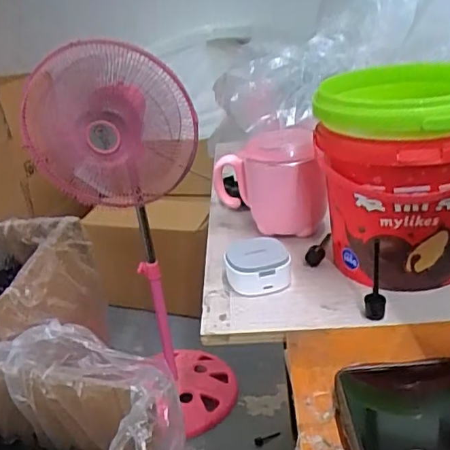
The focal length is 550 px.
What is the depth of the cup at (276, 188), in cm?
55.3
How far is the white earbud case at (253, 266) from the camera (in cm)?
47.8
